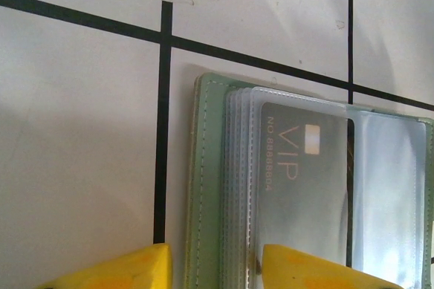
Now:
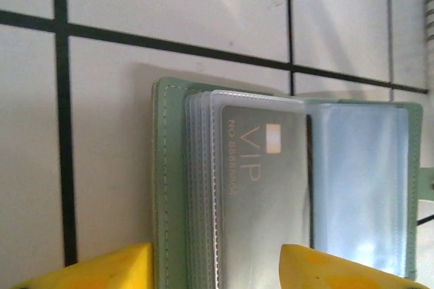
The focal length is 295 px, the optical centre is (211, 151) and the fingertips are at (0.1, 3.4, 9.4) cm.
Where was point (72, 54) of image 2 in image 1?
[171, 64]
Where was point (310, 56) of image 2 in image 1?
[366, 77]
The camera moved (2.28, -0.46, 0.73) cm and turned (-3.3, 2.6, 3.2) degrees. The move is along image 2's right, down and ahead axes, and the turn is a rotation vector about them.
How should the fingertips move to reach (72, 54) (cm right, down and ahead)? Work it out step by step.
Same point in image 1: (171, 64)
Lens distortion: small
Corrected for the turn = (171, 64) rotated by (3.3, -2.6, -3.2) degrees = (151, 47)
Shift in x = 151 - 72 = 79 px
Pixels from centre = 151 - 211 = -60 px
Depth = (focal length * move right - pixels from centre * move ahead) / shift = (295 * 2.28 - (-60) * 0.73) / 79 = (672.6 - (-43.8)) / 79 = 716.4 / 79 = 9.1 cm
Right of the camera = (x - centre x) * depth / focal length = (72 - 211) * 9.1 / 295 = -4.3 cm
Down from the camera = (y - centre y) * depth / focal length = (54 - 151) * 9.1 / 295 = -3.0 cm
From the fingertips = (right, down, depth) - fingertips = (-4.3, -3.0, 9.1) - (0.1, 3.4, 9.4) = (-4.4, -6.4, -0.3) cm
Between the fingers? no
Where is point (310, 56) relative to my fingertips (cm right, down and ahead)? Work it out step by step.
Same point in image 1: (366, 77)
Lens distortion: small
Corrected for the turn = (366, 77) rotated by (3.3, -2.6, -3.2) degrees = (347, 52)
Shift in x = 347 - 310 = 37 px
Pixels from centre = 347 - 211 = 136 px
Depth = (focal length * move right - pixels from centre * move ahead) / shift = (295 * 2.28 - 136 * 0.73) / 37 = (672.6 - 99.28) / 37 = 573.32 / 37 = 15.5 cm
Right of the camera = (x - centre x) * depth / focal length = (310 - 211) * 15.5 / 295 = 5.2 cm
Down from the camera = (y - centre y) * depth / focal length = (56 - 151) * 15.5 / 295 = -5.0 cm
From the fingertips = (right, down, depth) - fingertips = (5.2, -5.0, 15.5) - (0.1, 3.4, 9.4) = (5.1, -8.4, 6.1) cm
Between the fingers? no
